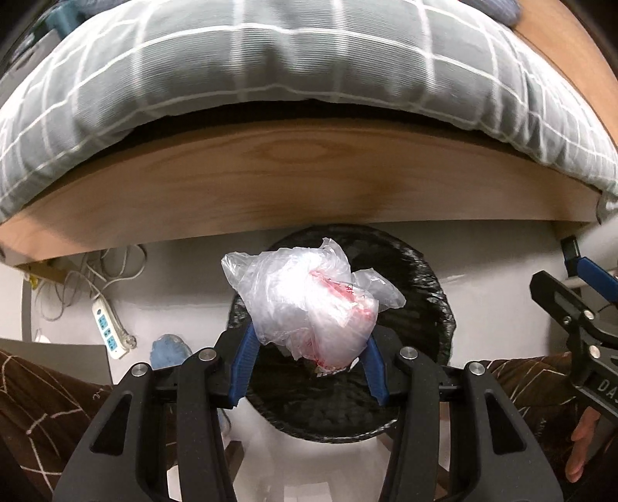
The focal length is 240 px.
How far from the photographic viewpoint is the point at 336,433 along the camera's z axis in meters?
0.23

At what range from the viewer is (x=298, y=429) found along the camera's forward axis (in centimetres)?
22.4

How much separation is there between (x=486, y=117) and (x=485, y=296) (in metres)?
0.64

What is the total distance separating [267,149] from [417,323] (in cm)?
30.3

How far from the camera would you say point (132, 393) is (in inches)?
1.96

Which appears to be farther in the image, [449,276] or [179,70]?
[449,276]

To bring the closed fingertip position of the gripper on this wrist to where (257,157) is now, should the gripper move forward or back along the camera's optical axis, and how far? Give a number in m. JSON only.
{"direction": "forward", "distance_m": 0.036}

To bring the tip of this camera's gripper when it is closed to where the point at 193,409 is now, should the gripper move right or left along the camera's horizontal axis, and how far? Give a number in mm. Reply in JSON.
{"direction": "left", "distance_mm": 31}

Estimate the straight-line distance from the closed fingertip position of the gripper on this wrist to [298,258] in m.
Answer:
0.04

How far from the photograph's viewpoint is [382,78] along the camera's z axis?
0.09 meters

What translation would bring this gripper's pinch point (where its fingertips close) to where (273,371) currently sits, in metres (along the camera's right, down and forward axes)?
(-0.048, 0.136, 0.182)

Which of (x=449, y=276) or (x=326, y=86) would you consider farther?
(x=449, y=276)

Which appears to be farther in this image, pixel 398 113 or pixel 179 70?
pixel 398 113

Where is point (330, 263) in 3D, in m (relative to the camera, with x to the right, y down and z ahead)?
(0.011, 0.004, 0.110)

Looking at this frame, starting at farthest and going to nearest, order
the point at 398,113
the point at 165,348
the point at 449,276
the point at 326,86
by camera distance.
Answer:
the point at 449,276
the point at 165,348
the point at 398,113
the point at 326,86

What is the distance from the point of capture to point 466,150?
16.1 cm

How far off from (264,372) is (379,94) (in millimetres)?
323

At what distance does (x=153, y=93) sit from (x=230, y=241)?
50.0cm

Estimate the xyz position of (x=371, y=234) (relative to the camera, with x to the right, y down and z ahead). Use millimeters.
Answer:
(84, -25, 301)

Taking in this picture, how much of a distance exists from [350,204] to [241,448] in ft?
1.87

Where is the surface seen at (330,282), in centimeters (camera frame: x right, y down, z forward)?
(1.0, 1.2, 9.8)

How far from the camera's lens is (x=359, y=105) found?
5.62 inches

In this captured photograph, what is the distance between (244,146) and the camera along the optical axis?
0.15 metres

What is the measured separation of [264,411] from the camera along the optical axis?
0.751 ft

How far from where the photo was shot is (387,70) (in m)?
0.09

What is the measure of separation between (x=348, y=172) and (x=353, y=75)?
0.11 m

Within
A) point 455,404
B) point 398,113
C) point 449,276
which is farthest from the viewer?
point 449,276
